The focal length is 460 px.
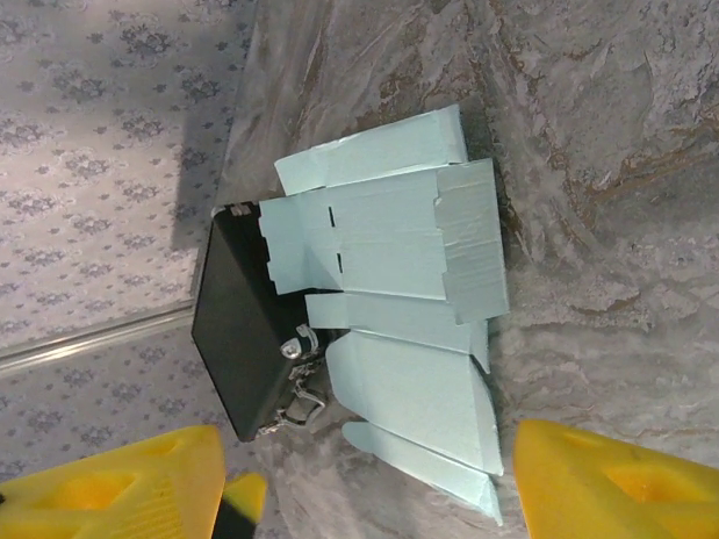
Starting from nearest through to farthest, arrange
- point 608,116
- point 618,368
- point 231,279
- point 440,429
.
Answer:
point 608,116, point 618,368, point 440,429, point 231,279

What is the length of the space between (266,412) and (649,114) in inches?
19.93

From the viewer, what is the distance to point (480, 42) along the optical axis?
27.6 cm

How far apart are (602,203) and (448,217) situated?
89 mm

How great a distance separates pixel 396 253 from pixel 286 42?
0.815ft

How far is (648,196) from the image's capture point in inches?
8.74

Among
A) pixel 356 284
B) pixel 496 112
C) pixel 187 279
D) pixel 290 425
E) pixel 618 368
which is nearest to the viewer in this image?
pixel 618 368

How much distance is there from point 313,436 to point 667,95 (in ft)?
1.781

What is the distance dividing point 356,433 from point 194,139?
43.8cm

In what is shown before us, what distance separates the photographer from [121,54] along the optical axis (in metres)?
0.475

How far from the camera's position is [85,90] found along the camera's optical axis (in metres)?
0.488

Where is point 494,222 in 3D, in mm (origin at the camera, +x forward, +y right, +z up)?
(292, 87, 30)

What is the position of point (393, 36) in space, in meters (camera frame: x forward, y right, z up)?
(0.332, 0.025, 0.171)

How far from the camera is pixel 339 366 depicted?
1.561 ft

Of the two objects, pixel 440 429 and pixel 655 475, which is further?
pixel 440 429

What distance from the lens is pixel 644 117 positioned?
21.6cm

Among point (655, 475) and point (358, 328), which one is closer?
point (655, 475)

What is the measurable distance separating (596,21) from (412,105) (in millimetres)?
135

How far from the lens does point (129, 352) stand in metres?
0.897

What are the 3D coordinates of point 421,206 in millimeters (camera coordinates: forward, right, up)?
(321, 44, 45)

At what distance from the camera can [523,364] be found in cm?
30.6

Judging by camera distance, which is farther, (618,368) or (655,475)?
(618,368)

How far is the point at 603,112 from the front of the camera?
9.04 inches
